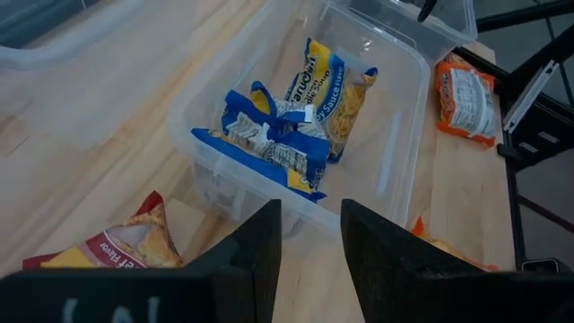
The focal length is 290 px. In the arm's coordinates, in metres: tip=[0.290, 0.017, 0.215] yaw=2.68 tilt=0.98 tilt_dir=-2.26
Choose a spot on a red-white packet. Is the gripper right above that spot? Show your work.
Red-white packet: at (116, 242)
Spot straight below the gripper: (229, 304)
Offset right in the image ≈ -0.106 m
Offset up in the image ≈ 0.039 m
Image right, in the arm's axes = (cos(yaw), sin(yaw)) = (cos(2.68), sin(2.68)) = (-0.895, 0.445)
Image up, in the arm's axes = (-sin(yaw), cos(yaw)) = (-0.445, -0.895)
Move = offset right × image right + offset up × image up = -0.106 × (-0.895, 0.445) + 0.039 × (-0.445, -0.895) = (0.078, -0.082) m
New position = tip + move = (0.290, 0.017) + (0.078, -0.082) = (0.368, -0.065) m
Distance to move = √(0.078² + (-0.082)²) = 0.113 m
Lined up (within 0.02 m)? 0.113 ≥ 0.02, so no
